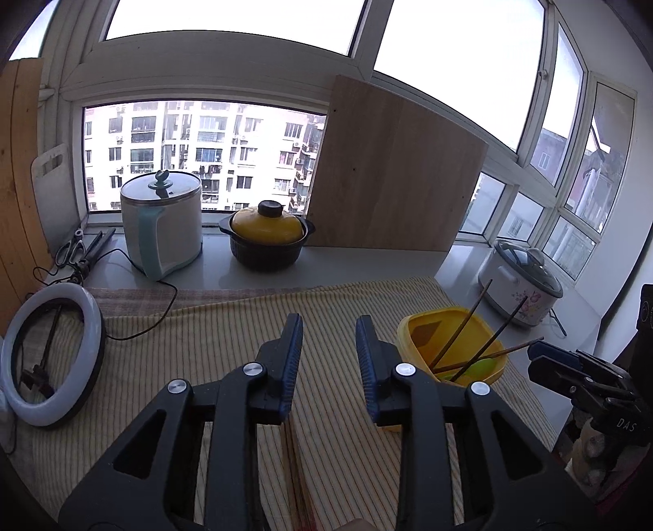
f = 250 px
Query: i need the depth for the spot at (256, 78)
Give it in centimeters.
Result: 40 cm.
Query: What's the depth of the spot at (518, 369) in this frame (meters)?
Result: 0.41 m.
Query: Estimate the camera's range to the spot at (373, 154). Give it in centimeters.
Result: 55 cm.
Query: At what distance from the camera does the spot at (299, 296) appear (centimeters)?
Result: 45 cm.
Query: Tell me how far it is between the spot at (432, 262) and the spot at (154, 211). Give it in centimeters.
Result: 73 cm.
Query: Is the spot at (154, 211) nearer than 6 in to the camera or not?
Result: No.
